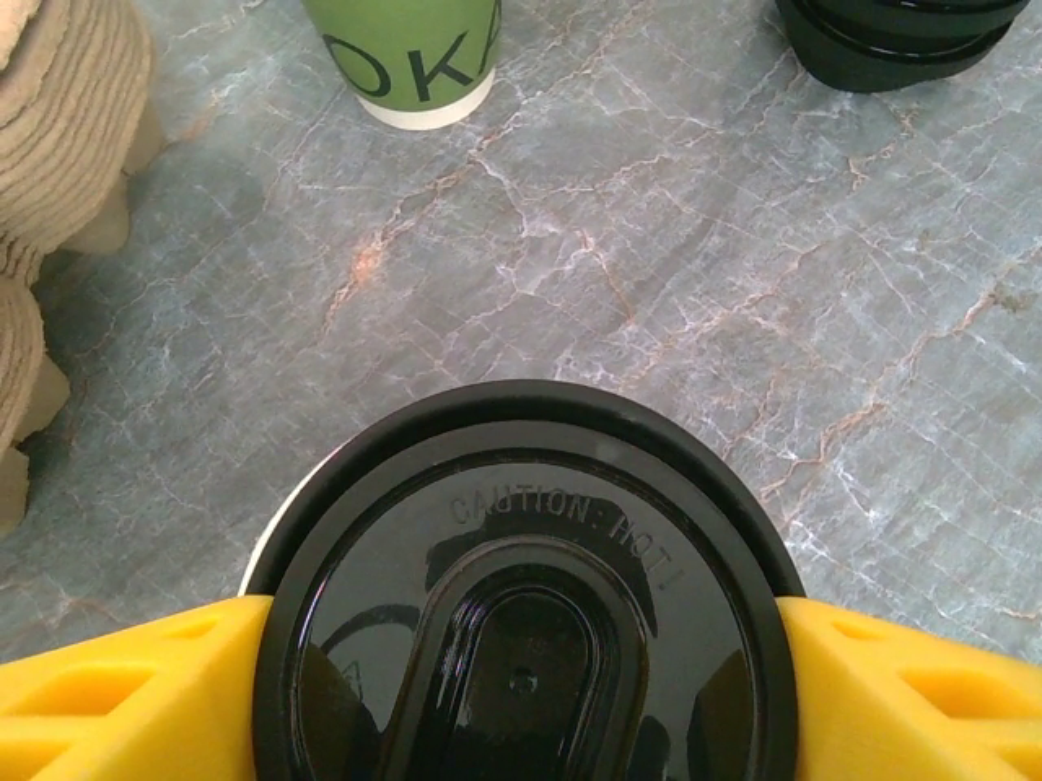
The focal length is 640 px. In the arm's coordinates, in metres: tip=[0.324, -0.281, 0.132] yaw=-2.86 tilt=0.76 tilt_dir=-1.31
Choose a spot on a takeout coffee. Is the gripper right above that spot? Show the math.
Takeout coffee: pixel (521, 537)
Spot straight below the gripper: (521, 628)
Offset right in the picture ≈ 0.000 m
Offset up in the picture ≈ 0.012 m
Picture right, in the arm's axes = (cos(yaw), sin(yaw)) = (cos(-2.86), sin(-2.86)) = (-0.961, -0.278)
Picture up, in the arm's axes = (-sin(yaw), cos(yaw)) = (0.278, -0.961)
Move = offset right × picture right + offset up × picture up = 0.000 × (-0.961, -0.278) + 0.012 × (0.278, -0.961) = (0.003, -0.012) m
Goal = tip + move = (0.324, -0.281) + (0.003, -0.012) = (0.327, -0.293) m
Distance to move = √(0.003² + (-0.012)²) = 0.012 m
Lined up (within 0.02 m)? 0.012 < 0.02, so yes
